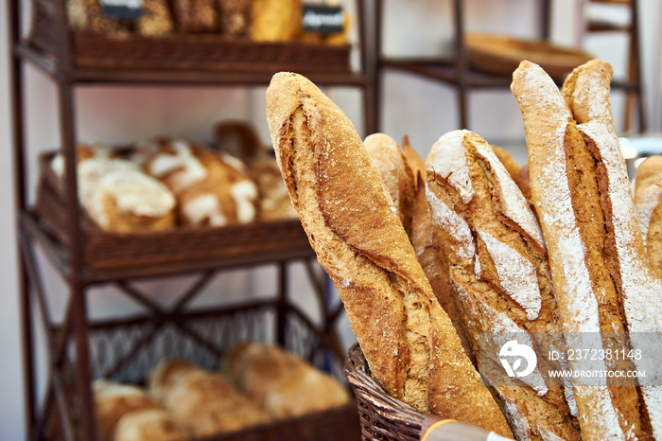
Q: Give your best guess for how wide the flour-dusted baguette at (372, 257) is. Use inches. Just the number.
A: 3.4
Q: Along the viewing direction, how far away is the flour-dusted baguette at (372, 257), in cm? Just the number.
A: 96.8
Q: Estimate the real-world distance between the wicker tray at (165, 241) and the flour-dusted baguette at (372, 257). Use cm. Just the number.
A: 72.6
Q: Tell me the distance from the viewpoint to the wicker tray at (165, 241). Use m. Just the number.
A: 1.614
